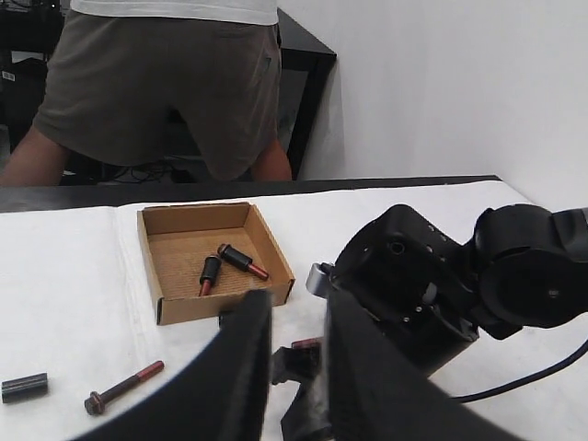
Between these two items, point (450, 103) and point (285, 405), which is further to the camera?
point (450, 103)

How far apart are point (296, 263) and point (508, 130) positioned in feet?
1.927

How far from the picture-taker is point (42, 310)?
46.6cm

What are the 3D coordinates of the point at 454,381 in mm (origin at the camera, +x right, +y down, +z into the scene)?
(176, 176, 510)

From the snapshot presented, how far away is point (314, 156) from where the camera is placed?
1596 mm

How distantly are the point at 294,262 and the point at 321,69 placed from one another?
3.139 ft

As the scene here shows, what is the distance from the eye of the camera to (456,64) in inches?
39.23

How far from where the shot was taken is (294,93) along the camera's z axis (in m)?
1.476

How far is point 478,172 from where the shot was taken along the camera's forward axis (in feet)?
3.306

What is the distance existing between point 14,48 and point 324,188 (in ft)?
3.832

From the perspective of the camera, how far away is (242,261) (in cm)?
56.5

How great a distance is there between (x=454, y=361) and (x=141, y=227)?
15.54 inches

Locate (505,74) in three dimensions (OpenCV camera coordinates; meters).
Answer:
(0.422, -0.292, 0.901)

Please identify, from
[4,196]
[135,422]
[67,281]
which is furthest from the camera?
[4,196]

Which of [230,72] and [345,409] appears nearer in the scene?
[345,409]

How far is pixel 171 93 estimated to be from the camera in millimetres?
905

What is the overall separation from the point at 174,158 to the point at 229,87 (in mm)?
1108

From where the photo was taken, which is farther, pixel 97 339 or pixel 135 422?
pixel 97 339

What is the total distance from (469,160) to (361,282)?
0.813 m

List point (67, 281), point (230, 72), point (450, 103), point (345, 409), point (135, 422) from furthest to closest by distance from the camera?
point (450, 103) → point (230, 72) → point (67, 281) → point (345, 409) → point (135, 422)

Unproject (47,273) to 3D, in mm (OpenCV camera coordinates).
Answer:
(-269, 58, 505)

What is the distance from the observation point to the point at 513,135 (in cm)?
91.4

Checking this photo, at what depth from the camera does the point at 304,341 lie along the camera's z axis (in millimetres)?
502
